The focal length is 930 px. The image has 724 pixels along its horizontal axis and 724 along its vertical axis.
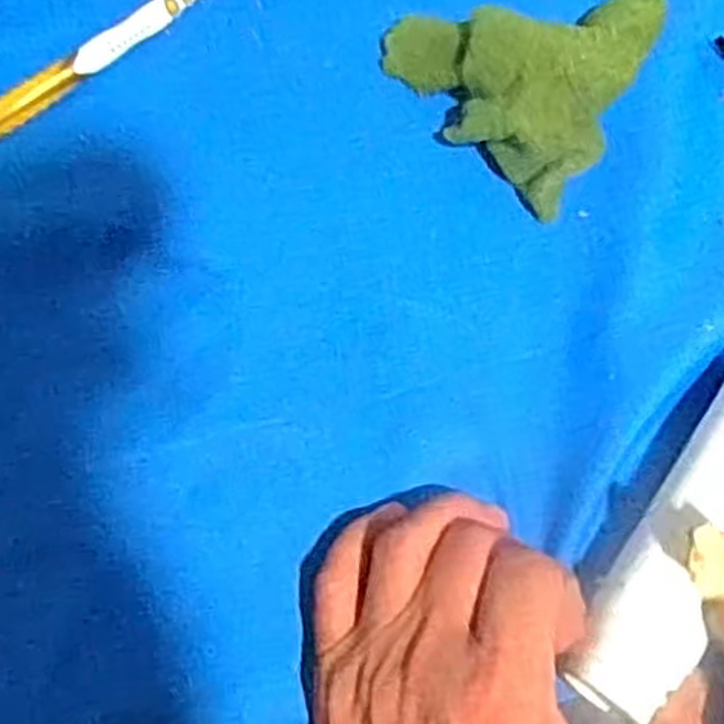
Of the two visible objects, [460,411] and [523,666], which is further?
[460,411]

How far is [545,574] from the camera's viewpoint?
0.275 meters

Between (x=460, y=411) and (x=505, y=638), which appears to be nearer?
(x=505, y=638)

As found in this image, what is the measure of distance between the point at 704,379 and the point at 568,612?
0.325 feet

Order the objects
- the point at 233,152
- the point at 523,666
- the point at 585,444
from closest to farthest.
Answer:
the point at 523,666 < the point at 585,444 < the point at 233,152

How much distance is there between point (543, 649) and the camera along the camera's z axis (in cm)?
26.7

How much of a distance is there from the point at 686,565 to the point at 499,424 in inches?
3.22

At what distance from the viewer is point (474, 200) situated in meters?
0.375

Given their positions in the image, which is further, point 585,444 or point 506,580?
point 585,444

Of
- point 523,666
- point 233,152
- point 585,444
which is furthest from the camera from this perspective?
point 233,152

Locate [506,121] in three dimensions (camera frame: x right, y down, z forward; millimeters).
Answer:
(56, -92, 352)

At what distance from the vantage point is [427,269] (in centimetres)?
36.8

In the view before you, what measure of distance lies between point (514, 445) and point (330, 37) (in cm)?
20.0

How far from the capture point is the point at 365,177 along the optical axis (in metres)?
0.383

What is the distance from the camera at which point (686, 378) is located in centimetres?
33.0

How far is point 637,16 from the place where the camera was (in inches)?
14.91

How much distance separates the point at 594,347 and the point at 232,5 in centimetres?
22.2

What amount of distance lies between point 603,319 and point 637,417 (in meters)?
0.040

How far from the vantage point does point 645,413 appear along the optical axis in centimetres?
32.9

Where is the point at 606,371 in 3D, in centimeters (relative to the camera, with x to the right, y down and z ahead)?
(8.9, 0.3, 33.8)

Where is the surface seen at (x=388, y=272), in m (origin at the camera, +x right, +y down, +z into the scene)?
(0.011, -0.036, 0.369)

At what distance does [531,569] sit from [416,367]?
101mm

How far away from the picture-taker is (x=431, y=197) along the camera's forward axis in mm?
378
